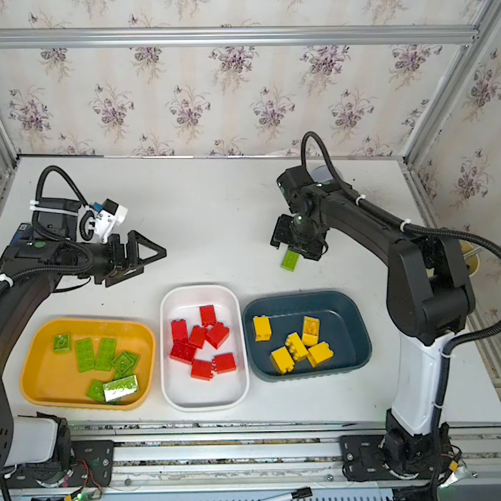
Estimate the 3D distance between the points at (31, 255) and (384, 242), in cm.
49.4
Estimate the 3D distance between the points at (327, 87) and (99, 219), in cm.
72.2
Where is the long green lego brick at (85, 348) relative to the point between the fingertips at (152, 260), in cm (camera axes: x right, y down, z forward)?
-14.5, 18.8, 6.4
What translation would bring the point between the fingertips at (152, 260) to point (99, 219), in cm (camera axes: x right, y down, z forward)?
-9.5, -7.9, -2.4
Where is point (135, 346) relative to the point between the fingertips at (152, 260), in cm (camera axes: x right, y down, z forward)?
-4.5, 19.0, 7.6
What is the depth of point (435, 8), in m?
0.973
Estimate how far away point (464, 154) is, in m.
1.075
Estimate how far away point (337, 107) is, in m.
1.186
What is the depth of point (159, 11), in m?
0.995
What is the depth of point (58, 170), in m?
0.763
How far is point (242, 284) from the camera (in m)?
0.983
